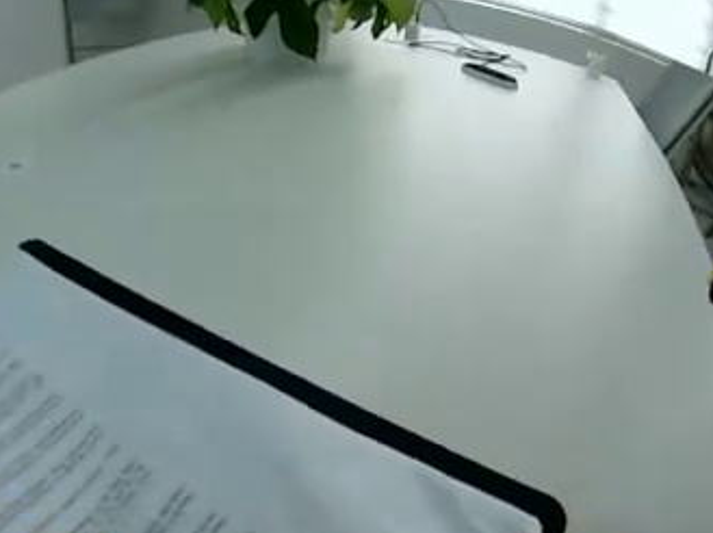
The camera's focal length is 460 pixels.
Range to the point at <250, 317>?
The depth is 19.9 centimeters.
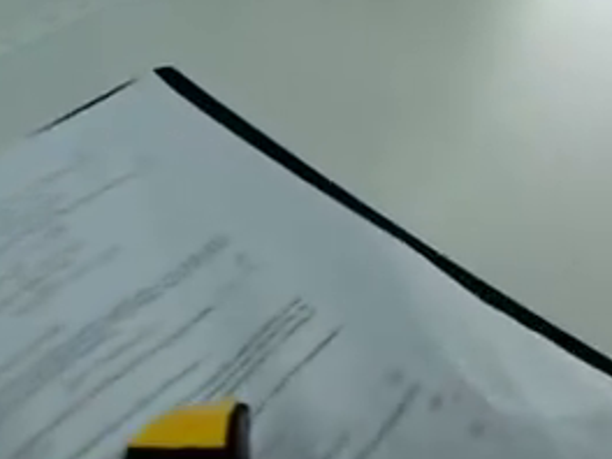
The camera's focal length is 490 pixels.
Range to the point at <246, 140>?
The depth is 24.9 centimeters.
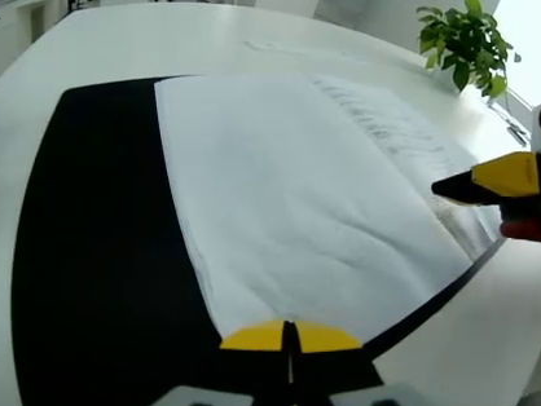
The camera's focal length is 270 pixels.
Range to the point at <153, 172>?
The depth is 17.4 centimeters.
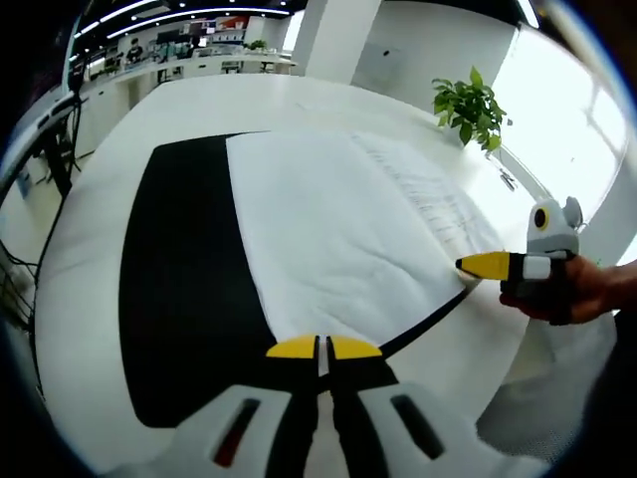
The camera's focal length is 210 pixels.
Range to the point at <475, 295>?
The depth is 18.3 centimeters.
